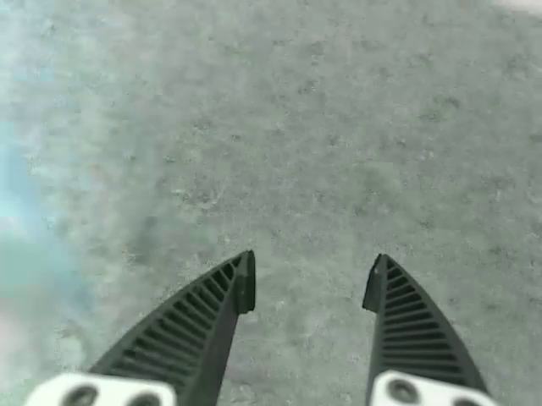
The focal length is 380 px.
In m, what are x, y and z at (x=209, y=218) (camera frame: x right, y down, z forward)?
(-0.056, 0.012, 0.309)

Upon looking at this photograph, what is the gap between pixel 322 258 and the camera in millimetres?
302

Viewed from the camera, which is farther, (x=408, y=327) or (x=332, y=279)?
(x=332, y=279)

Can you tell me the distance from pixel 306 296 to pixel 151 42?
0.839 feet

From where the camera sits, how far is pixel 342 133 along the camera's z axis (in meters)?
0.319

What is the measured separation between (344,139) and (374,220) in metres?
0.071

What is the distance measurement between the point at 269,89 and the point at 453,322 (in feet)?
0.781

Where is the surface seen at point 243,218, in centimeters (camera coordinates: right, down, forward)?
(-2.8, 1.2, 30.8)

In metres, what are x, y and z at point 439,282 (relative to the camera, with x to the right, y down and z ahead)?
(0.125, 0.061, 0.298)

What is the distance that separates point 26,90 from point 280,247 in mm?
260

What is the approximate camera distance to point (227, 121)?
0.322 meters

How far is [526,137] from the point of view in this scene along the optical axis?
0.319 metres

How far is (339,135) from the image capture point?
1.045 ft

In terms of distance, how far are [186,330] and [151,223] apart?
0.229m

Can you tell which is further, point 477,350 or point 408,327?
point 477,350

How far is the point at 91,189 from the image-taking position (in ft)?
1.036

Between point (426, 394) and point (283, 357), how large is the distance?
0.232 meters

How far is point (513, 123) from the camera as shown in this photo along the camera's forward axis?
0.321 meters

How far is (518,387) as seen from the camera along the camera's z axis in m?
0.284

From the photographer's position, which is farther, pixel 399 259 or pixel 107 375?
pixel 399 259

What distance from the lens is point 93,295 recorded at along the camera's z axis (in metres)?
0.301
